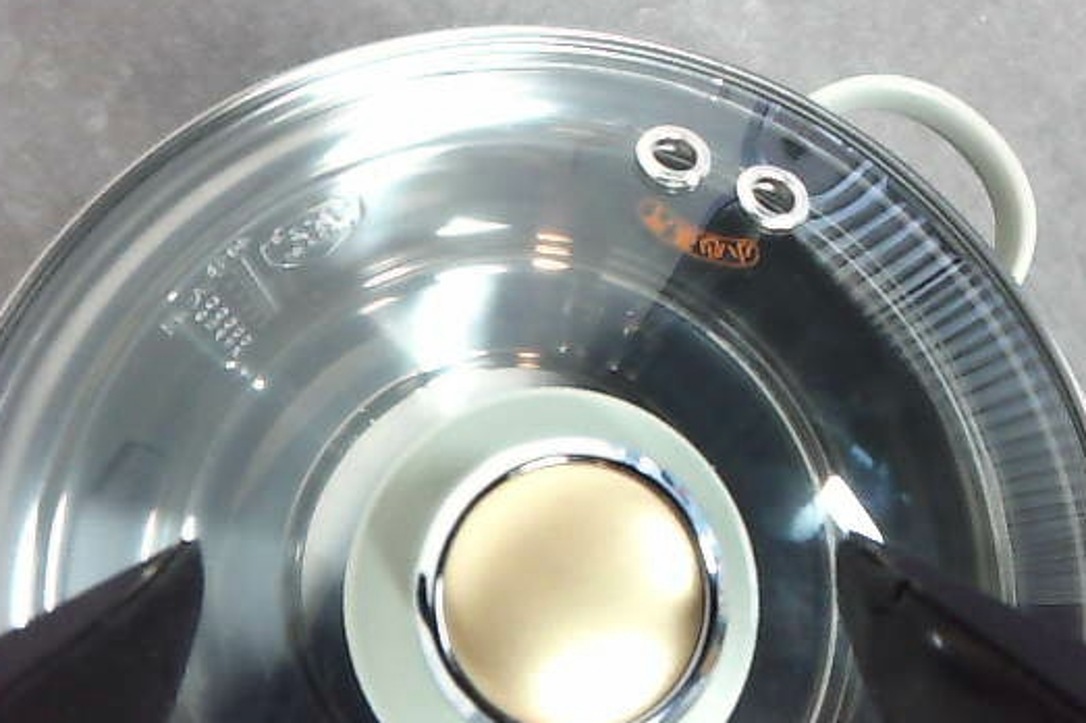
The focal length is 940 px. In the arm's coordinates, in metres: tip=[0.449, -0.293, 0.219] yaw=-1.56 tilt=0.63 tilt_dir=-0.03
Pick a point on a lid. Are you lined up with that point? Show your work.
Lid: at (416, 613)
Going straight down, the gripper lands at: (519, 572)
Offset right in the image ≈ -0.016 m
Offset up in the image ≈ -0.006 m
Image right, in the arm's axes = (cos(yaw), sin(yaw)) = (cos(-1.56), sin(-1.56)) = (0.011, -1.000)
Image up, in the arm's axes = (-sin(yaw), cos(yaw)) = (1.000, 0.011)
Move = offset right × image right + offset up × image up = -0.016 × (0.011, -1.000) + (-0.006) × (1.000, 0.011) = (-0.006, 0.016) m
Goal = tip + move = (0.449, -0.293) + (-0.006, 0.016) = (0.443, -0.277) m
Distance to move = √((-0.006)² + 0.016²) = 0.017 m
Lined up (within 0.02 m)? 0.017 < 0.02, so yes
